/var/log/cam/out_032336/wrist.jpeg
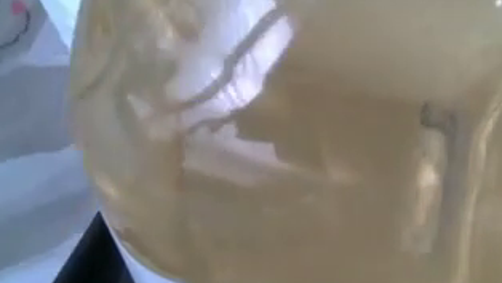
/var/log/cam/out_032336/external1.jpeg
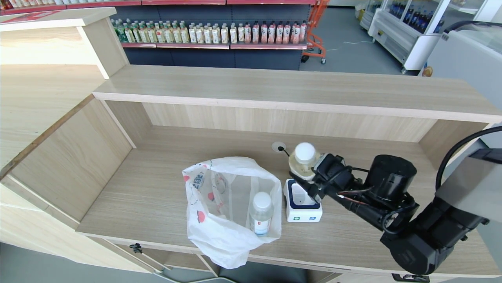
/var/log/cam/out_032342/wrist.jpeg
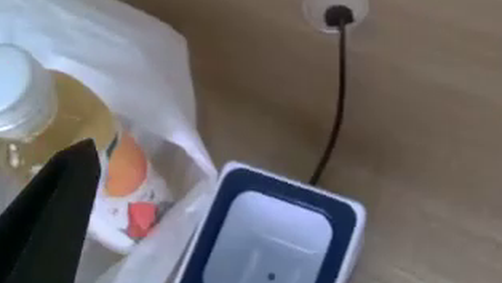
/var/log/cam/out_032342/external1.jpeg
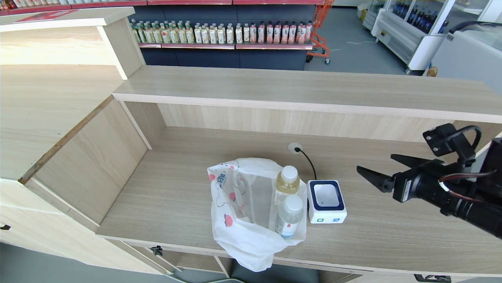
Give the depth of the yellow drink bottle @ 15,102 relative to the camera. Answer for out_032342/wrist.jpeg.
8.7 inches

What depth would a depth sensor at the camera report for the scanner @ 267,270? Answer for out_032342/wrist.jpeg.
11.8 inches

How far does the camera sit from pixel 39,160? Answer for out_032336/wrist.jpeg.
11.6 inches

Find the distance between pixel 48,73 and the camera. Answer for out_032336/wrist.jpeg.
13.3 inches

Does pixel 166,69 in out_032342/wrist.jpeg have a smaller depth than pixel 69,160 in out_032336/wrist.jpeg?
no

